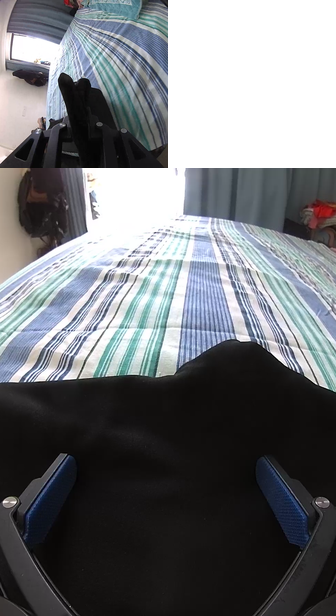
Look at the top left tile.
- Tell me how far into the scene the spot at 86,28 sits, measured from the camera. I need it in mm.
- 475 millimeters
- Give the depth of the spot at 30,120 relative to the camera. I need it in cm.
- 174.2 centimeters
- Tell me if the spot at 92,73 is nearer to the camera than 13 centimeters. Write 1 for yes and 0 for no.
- 0
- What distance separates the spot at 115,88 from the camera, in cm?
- 17.4 centimeters
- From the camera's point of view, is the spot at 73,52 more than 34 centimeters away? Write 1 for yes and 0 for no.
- 1
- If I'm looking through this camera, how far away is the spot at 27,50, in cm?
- 253.3 centimeters
